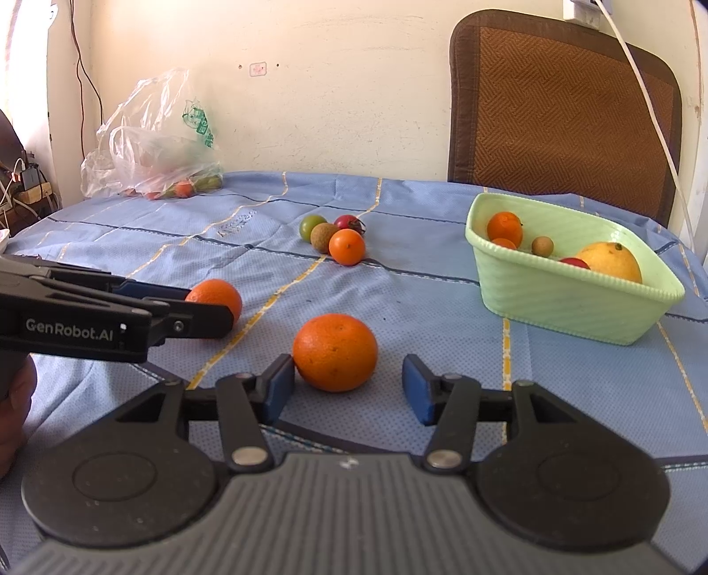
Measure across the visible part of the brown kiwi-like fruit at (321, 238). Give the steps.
True size ≈ 2.6 cm
Edge pixels: (316, 249), (329, 223)
Size in the image = √((329 − 316)² + (249 − 223)²) = 29 px
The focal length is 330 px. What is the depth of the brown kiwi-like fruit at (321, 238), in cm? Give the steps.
Distance from the camera = focal length × true size / size in the image = 330 × 2.6 / 29 = 29.6 cm
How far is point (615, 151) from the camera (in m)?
0.32
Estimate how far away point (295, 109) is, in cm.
47.8
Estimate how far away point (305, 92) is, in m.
0.46
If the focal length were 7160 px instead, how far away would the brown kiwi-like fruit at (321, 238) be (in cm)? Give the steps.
Distance from the camera = focal length × true size / size in the image = 7160 × 2.6 / 29 = 641.9 cm
